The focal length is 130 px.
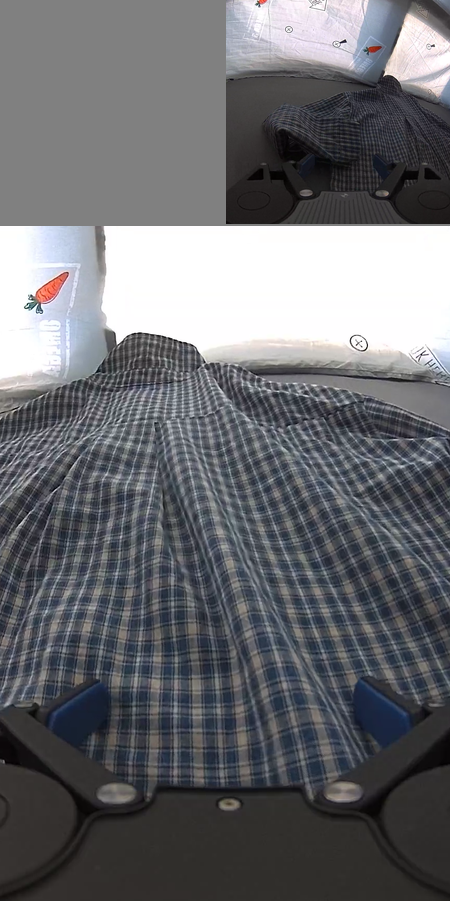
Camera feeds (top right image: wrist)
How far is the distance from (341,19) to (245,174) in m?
0.523

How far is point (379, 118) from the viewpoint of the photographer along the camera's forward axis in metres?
0.366

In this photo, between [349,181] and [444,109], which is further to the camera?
[444,109]

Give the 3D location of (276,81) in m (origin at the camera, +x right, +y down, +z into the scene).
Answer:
(-0.234, -0.119, 0.443)

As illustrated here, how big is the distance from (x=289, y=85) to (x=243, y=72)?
256mm

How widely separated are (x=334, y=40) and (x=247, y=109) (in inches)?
14.80

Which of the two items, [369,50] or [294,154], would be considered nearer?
[294,154]

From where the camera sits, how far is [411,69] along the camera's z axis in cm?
51.2

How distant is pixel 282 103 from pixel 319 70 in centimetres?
23.6

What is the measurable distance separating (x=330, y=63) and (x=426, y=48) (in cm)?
43.7

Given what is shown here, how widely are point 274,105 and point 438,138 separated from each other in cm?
53.8

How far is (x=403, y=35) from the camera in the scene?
0.405 meters

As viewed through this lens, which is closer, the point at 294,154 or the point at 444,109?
the point at 294,154

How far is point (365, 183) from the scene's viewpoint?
216 mm

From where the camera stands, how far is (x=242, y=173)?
0.176m

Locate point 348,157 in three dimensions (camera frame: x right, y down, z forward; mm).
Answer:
(21, 90, 245)

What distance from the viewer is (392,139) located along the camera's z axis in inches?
11.98

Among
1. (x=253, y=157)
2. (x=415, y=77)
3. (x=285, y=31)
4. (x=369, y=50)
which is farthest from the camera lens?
(x=415, y=77)

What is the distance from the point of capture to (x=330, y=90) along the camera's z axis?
1.482ft

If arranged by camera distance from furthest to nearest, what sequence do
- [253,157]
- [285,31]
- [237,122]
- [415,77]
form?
[415,77] > [285,31] > [237,122] > [253,157]

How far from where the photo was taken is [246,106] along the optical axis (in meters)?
0.315

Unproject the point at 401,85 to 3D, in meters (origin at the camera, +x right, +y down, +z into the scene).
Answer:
(0.310, -0.138, 0.574)

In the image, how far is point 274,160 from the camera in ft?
0.720
